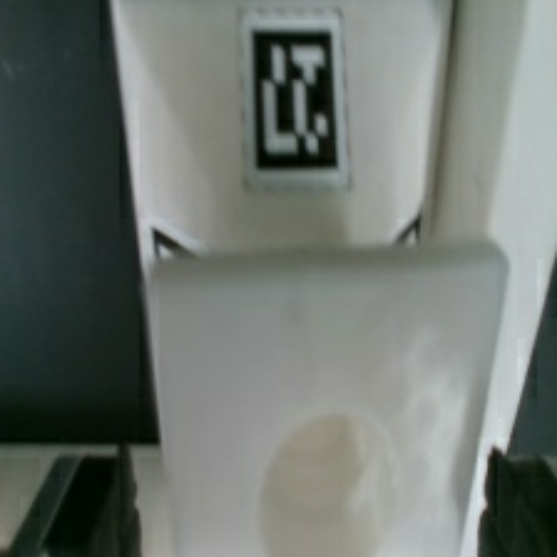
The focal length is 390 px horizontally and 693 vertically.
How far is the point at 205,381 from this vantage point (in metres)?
0.062

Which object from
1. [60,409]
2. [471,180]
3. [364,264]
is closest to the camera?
[364,264]

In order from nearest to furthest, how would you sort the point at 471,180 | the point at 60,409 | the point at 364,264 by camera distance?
1. the point at 364,264
2. the point at 471,180
3. the point at 60,409

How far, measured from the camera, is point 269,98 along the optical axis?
96 millimetres

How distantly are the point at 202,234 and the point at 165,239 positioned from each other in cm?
1.3

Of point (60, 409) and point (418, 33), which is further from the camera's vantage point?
point (60, 409)

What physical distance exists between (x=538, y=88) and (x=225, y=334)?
0.078m

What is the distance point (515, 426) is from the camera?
0.158m

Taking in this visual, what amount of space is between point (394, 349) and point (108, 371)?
0.102m

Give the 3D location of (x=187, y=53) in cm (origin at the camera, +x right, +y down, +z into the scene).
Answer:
(-2.3, -3.0, 9.4)

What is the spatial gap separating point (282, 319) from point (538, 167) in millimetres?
72

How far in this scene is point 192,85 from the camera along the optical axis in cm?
9.4

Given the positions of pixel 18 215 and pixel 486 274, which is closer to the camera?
pixel 486 274

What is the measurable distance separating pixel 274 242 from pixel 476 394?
47 millimetres

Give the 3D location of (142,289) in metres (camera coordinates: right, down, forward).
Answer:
(-0.044, 0.003, 0.125)

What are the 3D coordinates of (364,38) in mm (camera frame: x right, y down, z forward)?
(21, -34, 100)

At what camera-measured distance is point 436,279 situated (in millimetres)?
63

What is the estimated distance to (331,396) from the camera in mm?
66

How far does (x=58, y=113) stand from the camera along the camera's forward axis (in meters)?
0.108

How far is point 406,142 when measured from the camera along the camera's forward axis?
0.341 feet

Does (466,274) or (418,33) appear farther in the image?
(418,33)

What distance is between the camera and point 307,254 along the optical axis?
0.062 meters

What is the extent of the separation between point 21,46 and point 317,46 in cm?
7.7
